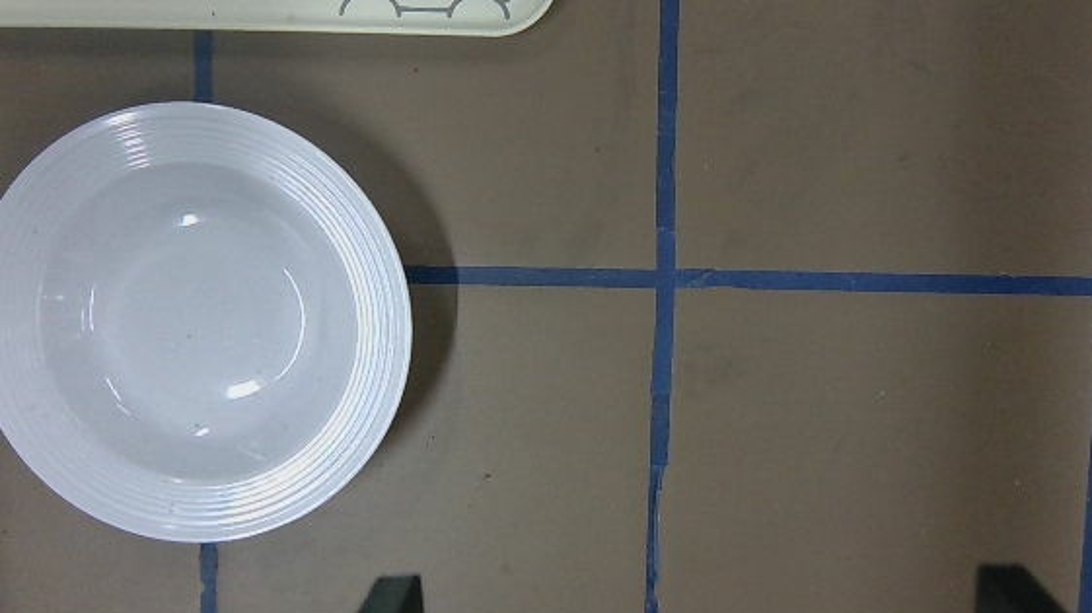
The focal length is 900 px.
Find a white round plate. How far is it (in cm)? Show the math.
Position in the image: (205, 304)
Opposite edges: (205, 106), (205, 540)
Size in the image = 540 - 106 = 434 px
Real size ≈ 22.1 cm
Distance from the camera = focal length · real size / size in the image = 900 · 22.1 / 434 = 45.8 cm
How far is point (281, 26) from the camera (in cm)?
46.5
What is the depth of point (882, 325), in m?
0.481
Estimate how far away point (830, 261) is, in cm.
47.8
